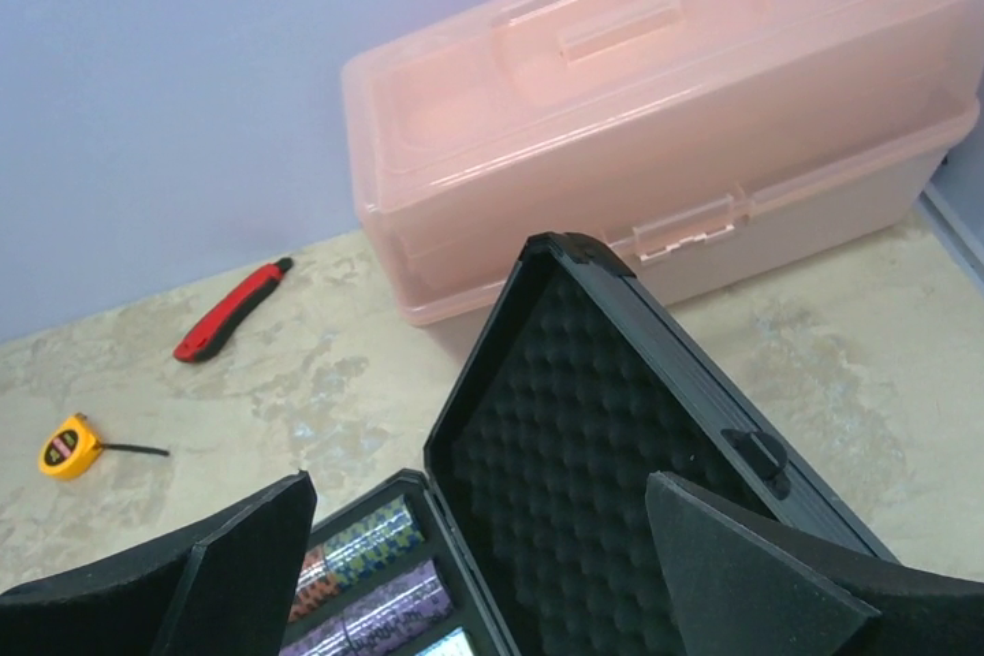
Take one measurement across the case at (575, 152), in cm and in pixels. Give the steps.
True size ≈ 41.4 cm
Edges: (353, 172), (977, 116)
Size in the image = √((977 - 353)² + (172 - 116)²) = 627 px
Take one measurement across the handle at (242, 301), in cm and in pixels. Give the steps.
True size ≈ 15.8 cm
Edges: (183, 361), (288, 257)
Size in the image = √((288 - 183)² + (361 - 257)²) = 148 px
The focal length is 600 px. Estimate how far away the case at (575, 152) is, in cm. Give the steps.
Distance = focal length × true size / size in the image = 600 × 41.4 / 627 = 39.6 cm
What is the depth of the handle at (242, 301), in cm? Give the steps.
Distance = focal length × true size / size in the image = 600 × 15.8 / 148 = 64.1 cm
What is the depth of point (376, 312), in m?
0.60
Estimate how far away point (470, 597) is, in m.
0.38
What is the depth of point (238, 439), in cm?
57.1
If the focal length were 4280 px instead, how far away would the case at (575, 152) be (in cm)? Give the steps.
Distance = focal length × true size / size in the image = 4280 × 41.4 / 627 = 282.6 cm
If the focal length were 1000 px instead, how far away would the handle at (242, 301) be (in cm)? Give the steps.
Distance = focal length × true size / size in the image = 1000 × 15.8 / 148 = 106.8 cm
